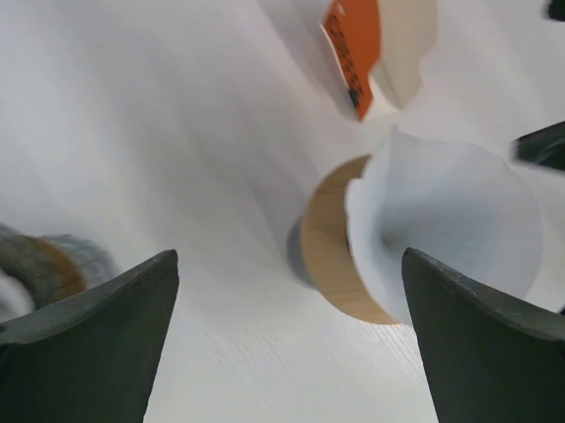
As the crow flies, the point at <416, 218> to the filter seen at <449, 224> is 2.2 cm.
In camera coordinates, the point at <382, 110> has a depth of 43.9 cm.
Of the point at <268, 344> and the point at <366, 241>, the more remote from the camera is the point at <268, 344>.
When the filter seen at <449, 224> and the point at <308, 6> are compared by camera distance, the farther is the point at <308, 6>.
